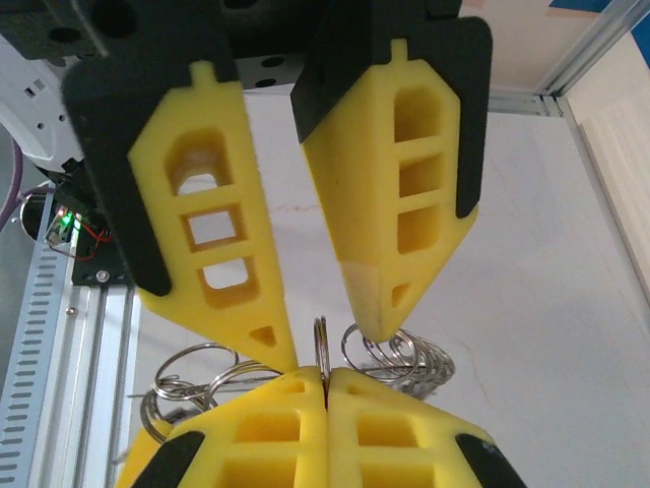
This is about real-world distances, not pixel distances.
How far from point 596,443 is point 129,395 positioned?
1.872ft

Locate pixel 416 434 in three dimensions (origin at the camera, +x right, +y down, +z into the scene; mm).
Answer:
(16, 32, 67)

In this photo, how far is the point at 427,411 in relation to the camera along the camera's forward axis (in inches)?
2.78

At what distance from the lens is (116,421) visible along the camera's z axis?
42.1cm

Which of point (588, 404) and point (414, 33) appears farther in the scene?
point (588, 404)

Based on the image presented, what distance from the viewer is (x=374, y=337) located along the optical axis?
0.10 meters

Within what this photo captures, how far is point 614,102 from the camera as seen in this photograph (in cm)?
67.7

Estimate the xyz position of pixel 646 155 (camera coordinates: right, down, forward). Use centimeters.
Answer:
(51.0, -14.0, 62.3)

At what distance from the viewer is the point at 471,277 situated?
0.57 meters

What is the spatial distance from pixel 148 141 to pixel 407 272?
0.197 feet

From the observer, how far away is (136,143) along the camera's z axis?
6.3 centimetres

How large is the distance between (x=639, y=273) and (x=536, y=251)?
179 mm

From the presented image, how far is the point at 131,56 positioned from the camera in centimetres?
6.1

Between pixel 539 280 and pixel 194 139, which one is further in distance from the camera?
pixel 539 280

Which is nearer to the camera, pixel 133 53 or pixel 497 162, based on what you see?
pixel 133 53

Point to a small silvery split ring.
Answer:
(322, 347)

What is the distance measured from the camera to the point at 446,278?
558mm

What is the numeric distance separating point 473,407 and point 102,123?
535 mm
